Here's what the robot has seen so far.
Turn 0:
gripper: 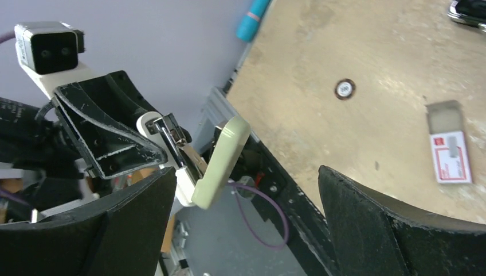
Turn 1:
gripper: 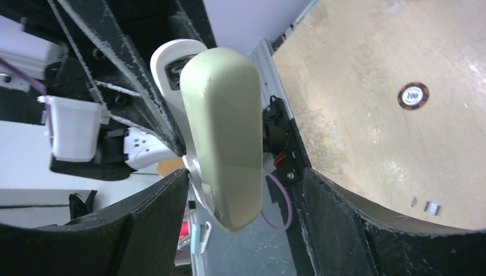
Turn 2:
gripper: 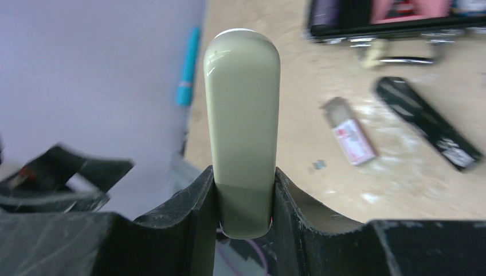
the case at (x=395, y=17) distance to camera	13.5 inches
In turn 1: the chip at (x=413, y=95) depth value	13.9 inches
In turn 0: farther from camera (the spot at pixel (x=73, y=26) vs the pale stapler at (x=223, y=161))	the spot at pixel (x=73, y=26)
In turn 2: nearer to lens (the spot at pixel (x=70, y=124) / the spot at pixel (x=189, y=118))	the spot at pixel (x=70, y=124)
